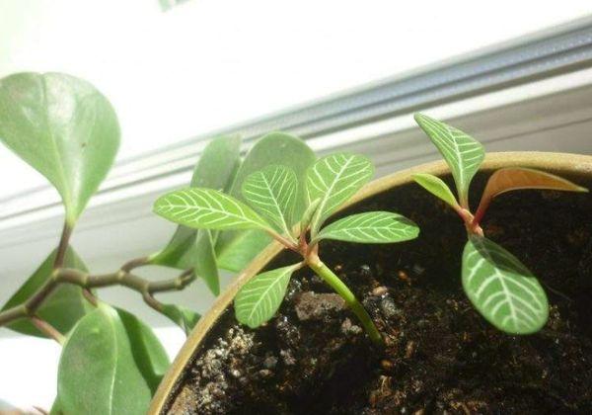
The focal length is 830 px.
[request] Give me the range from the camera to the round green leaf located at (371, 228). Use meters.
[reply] The camera is 0.255 m from the round green leaf located at (371, 228).
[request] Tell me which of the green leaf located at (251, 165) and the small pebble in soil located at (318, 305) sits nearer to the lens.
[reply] The small pebble in soil is closer to the camera.
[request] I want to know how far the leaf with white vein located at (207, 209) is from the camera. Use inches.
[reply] It's 10.5 in away.
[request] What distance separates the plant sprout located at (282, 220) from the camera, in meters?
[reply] That's 0.280 m.
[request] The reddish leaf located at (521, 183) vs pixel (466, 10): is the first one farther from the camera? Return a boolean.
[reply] false
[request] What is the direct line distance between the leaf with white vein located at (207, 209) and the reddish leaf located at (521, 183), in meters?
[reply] Approximately 0.098 m.
